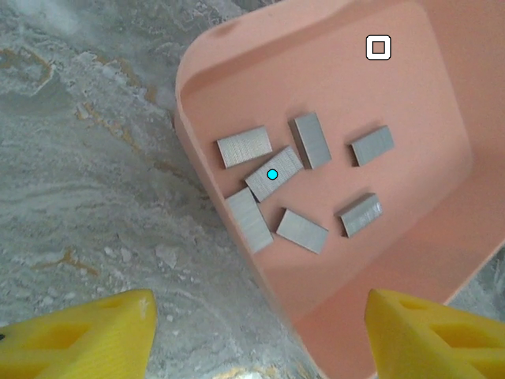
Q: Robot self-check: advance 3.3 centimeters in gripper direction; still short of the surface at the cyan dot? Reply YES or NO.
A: YES
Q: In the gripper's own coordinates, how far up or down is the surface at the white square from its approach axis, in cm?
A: up: 7
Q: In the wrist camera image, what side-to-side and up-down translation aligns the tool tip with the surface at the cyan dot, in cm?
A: right: 1 and up: 2
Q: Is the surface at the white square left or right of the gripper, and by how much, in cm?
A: right: 6
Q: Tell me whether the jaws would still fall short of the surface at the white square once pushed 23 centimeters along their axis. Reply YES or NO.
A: NO
